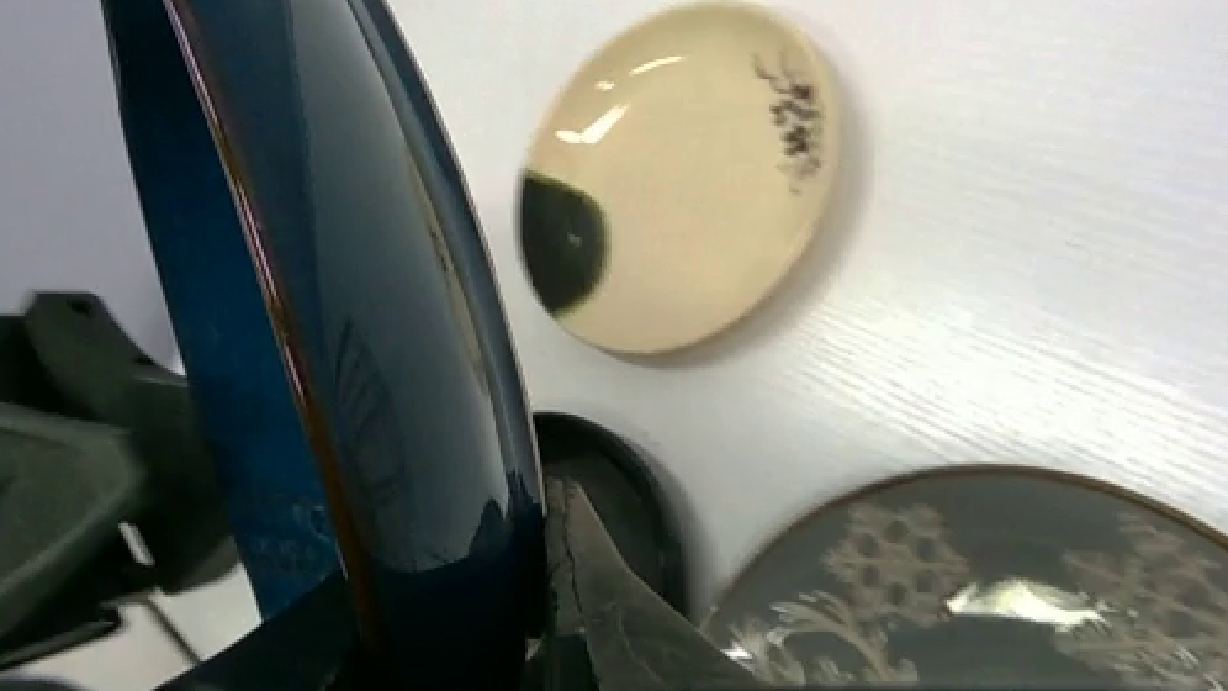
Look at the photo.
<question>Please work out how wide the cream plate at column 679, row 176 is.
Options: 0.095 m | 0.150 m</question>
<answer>0.150 m</answer>
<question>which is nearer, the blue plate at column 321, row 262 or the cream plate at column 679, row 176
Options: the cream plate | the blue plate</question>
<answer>the blue plate</answer>
